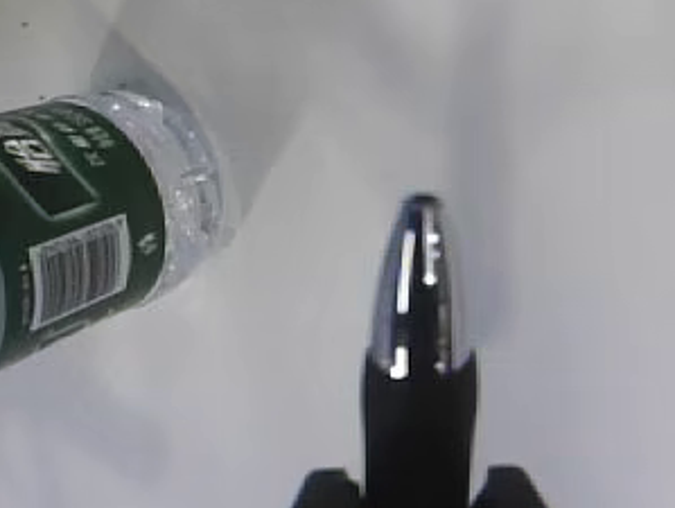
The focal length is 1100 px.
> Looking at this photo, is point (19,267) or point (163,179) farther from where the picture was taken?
Point (163,179), I'd say.
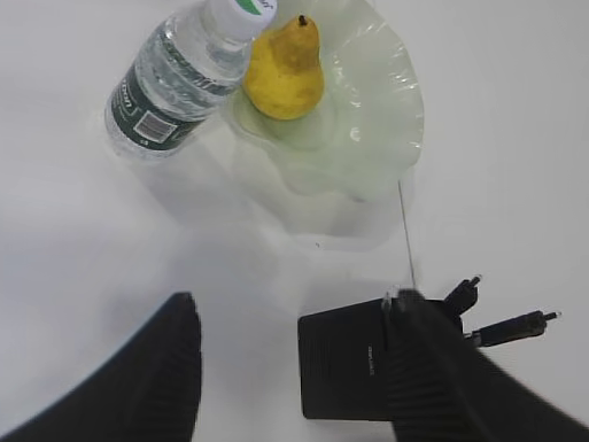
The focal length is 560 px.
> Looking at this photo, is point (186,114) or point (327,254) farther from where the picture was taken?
Point (327,254), I'd say.
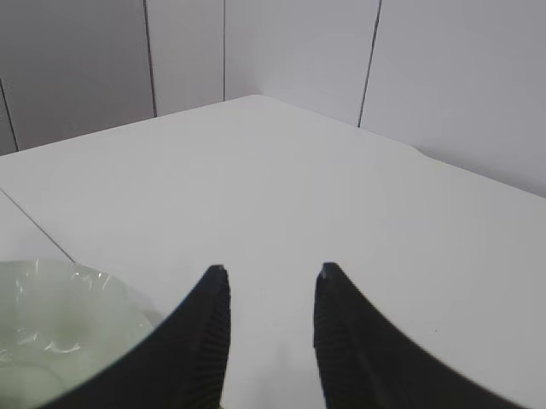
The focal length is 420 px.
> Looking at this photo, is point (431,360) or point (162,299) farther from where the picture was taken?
Point (162,299), I'd say.
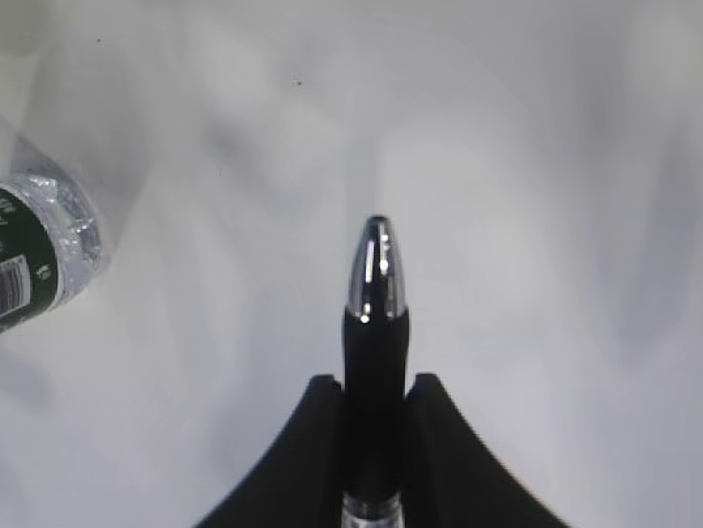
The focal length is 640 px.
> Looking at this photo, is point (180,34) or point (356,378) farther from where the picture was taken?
Point (180,34), I'd say.
